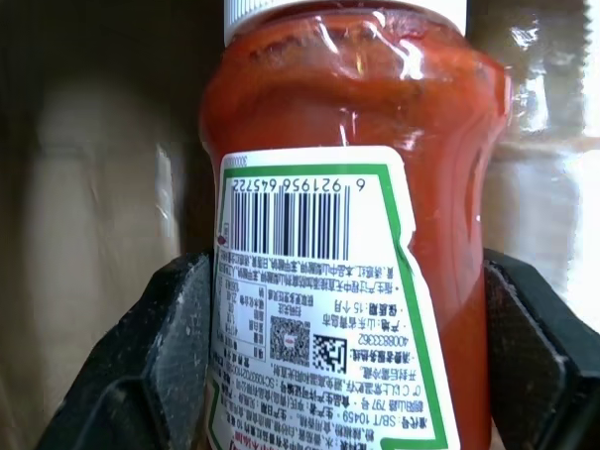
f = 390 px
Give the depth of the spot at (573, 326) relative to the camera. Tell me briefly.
About 6.3 centimetres from the camera.
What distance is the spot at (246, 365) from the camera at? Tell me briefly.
The camera is 7.1 centimetres from the spot at (246, 365).
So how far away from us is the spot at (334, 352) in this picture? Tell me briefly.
It's about 6.3 centimetres away.
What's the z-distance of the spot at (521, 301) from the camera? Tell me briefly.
The camera is 6.8 centimetres from the spot at (521, 301).
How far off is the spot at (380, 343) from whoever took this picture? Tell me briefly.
6.3 centimetres from the camera.
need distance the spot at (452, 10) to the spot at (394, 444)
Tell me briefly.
approx 7.3 centimetres
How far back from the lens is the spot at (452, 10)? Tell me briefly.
The camera is 6.6 centimetres from the spot at (452, 10).
